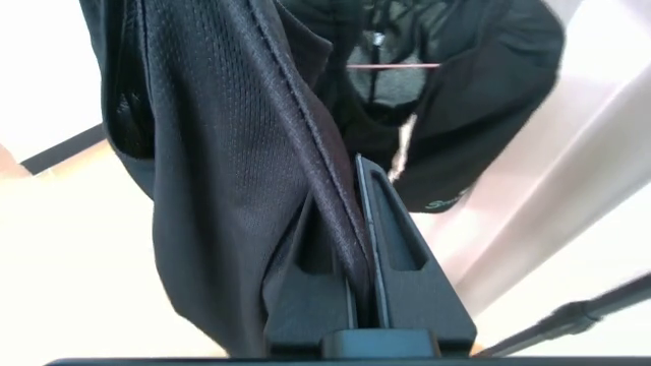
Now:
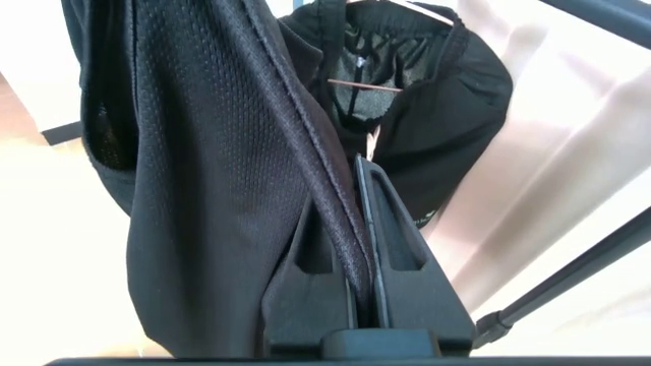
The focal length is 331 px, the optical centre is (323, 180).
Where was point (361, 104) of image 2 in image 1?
[381, 87]
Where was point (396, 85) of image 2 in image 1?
[421, 60]
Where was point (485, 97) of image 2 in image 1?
[532, 57]
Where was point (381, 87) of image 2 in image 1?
[407, 65]
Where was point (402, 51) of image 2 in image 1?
[426, 17]
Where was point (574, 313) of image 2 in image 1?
[629, 273]
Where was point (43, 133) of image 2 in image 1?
[22, 164]
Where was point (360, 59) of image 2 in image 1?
[378, 35]
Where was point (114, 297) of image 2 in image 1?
[136, 322]
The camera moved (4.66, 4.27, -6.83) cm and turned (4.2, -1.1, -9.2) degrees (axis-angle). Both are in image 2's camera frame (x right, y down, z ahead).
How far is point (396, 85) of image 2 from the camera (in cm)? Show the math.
In image 1: (421, 60)
Lens distortion: small
With the camera's turn undone = (421, 60) rotated by (-4.2, 1.1, 9.2) degrees = (442, 103)
Parallax in x = 442 − 396 = 46 px
Pixels from centre = 442 − 323 = 119 px
Depth = (focal length × move right − pixels from centre × move ahead) / parallax = (331 × 4.66 − 119 × (-6.83)) / 46 = (1542.46 − (-812.77)) / 46 = 2355.23 / 46 = 51.2 cm
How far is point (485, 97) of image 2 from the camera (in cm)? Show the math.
In image 1: (532, 57)
Lens distortion: small
With the camera's turn undone = (532, 57) rotated by (-4.2, 1.1, 9.2) degrees = (552, 117)
Parallax in x = 552 − 485 = 67 px
Pixels from centre = 552 − 323 = 229 px
Depth = (focal length × move right − pixels from centre × move ahead) / parallax = (331 × 4.66 − 229 × (-6.83)) / 67 = (1542.46 − (-1564.07)) / 67 = 3106.53 / 67 = 46.4 cm
